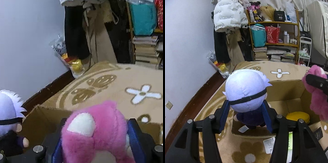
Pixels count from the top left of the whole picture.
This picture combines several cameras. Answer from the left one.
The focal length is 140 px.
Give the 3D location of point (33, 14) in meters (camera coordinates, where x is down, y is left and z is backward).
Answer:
(-0.548, 0.406, -1.029)

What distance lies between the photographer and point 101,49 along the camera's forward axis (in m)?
1.13

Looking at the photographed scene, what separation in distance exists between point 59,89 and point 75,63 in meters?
0.33

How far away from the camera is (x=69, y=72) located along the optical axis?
1428 mm

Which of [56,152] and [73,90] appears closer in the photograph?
[56,152]

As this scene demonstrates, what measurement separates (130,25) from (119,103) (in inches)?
32.38

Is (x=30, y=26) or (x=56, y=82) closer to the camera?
(x=30, y=26)

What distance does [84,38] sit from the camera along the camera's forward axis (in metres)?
1.07

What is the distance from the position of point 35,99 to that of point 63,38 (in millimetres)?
598

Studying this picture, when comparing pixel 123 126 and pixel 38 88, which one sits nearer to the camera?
pixel 123 126

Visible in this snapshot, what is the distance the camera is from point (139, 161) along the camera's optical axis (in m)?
0.07

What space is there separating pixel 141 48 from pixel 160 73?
62.4 centimetres

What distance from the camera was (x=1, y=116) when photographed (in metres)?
0.16

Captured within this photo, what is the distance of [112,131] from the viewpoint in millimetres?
90

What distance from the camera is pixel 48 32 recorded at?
3.817 ft

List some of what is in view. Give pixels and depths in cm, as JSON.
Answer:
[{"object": "pink plush bear", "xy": [97, 153], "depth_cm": 8.3}]

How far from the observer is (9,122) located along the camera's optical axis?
6.31 inches

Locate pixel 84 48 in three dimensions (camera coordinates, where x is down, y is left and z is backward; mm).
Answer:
(-266, -23, -1110)
